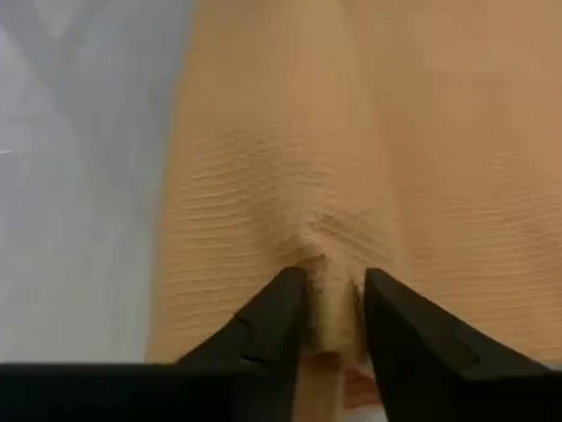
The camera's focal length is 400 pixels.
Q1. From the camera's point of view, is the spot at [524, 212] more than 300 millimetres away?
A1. No

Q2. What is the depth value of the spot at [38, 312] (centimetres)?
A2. 16.0

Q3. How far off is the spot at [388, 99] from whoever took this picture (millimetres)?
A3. 188

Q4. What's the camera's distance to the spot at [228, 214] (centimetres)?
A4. 12.5

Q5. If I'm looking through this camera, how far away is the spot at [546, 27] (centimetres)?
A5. 21.7

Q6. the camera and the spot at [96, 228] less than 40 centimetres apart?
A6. Yes

